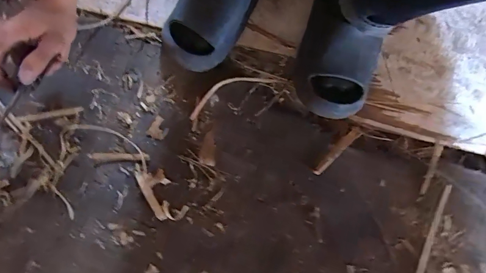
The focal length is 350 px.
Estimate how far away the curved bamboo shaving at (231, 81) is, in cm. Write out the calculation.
Edge pixels: (190, 120), (279, 80)
Real span: about 15.6 cm
Apparent span = sqrt((279 - 190)^2 + (120 - 80)^2) = 98 px
Depth = focal length * real span / apparent span = 350 * 15.6 / 98 = 55.7 cm
